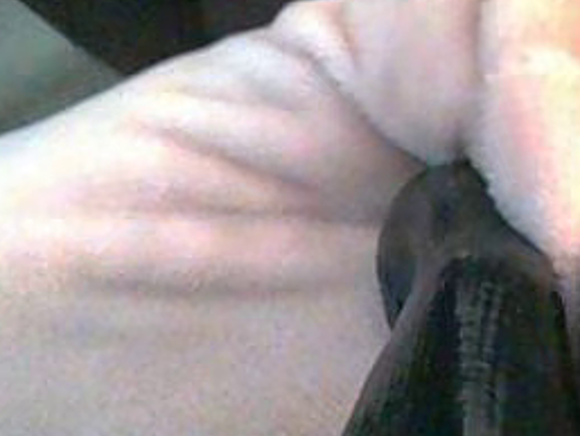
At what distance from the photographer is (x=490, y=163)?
0.084 m

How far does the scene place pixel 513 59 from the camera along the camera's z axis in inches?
3.44

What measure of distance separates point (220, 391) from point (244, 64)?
0.041m

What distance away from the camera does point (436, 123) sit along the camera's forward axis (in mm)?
98

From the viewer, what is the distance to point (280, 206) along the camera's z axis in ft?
0.384

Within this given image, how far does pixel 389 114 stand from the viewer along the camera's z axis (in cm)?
10.5

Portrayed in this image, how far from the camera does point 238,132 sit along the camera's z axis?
4.58 inches

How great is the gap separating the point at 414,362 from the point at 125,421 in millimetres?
55

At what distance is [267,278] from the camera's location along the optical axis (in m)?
0.115

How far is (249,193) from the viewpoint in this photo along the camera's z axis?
117 millimetres

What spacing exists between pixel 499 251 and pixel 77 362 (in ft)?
0.197

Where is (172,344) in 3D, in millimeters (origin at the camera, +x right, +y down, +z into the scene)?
(-14, 15, 113)

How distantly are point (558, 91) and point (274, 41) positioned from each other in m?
0.046

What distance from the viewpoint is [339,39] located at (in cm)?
11.2

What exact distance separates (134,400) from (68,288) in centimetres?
1.6

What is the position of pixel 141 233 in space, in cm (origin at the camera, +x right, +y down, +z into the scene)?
(-1.8, 0.2, 11.5)

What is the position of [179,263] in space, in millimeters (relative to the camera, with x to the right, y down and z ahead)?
(-13, 6, 115)

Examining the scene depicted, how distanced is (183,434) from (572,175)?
0.057 meters
